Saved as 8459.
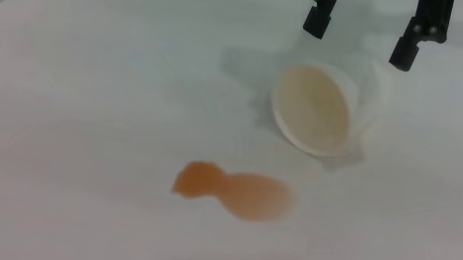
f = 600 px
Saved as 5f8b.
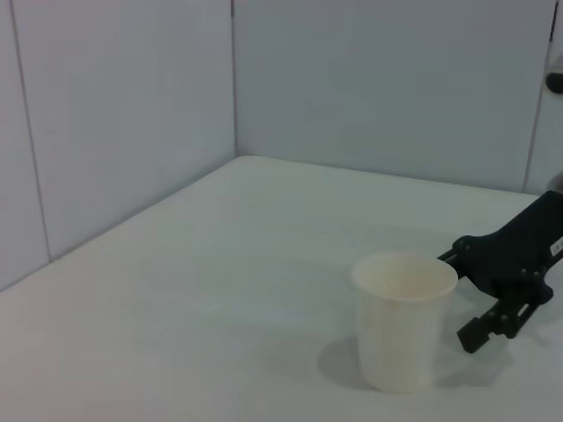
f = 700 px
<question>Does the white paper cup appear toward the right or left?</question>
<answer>right</answer>
